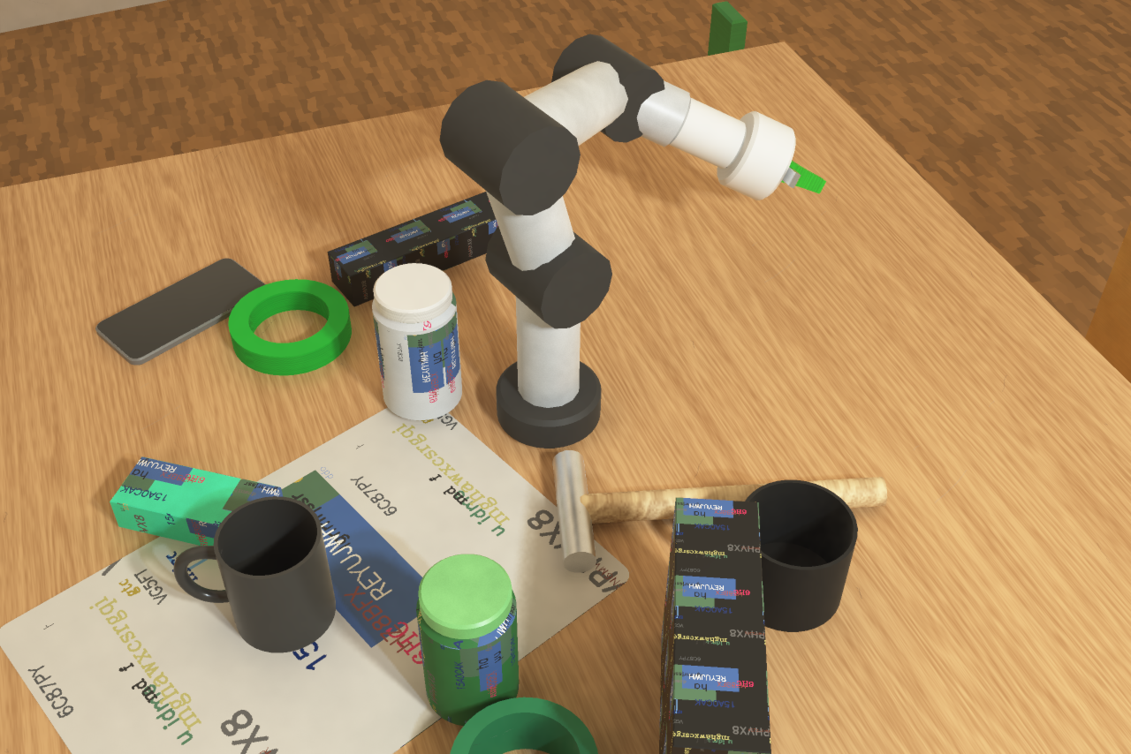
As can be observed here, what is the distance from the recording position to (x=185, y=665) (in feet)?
3.082

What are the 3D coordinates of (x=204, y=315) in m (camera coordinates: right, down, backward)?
(-0.351, -0.060, -1.220)

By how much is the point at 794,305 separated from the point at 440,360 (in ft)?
1.254

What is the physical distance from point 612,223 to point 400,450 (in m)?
0.390

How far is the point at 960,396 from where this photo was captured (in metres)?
1.158

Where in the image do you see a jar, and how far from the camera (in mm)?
[417,341], 1055 mm

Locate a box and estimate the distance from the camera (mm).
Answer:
[181, 500], 1014 mm

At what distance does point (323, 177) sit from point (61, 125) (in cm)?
190.4

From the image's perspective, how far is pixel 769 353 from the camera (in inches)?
47.20

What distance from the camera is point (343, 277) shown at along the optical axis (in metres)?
1.235

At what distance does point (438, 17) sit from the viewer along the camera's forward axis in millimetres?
3429

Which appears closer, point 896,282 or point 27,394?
point 27,394

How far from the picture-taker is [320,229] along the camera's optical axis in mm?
1335

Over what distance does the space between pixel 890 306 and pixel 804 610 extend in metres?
0.416

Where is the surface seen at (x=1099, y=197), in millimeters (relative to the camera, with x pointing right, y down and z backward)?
(1209, -407, -2836)

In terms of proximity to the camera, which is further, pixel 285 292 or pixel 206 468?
pixel 285 292

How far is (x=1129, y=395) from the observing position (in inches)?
45.72

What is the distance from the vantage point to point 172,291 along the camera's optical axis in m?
1.246

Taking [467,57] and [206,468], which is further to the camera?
[467,57]
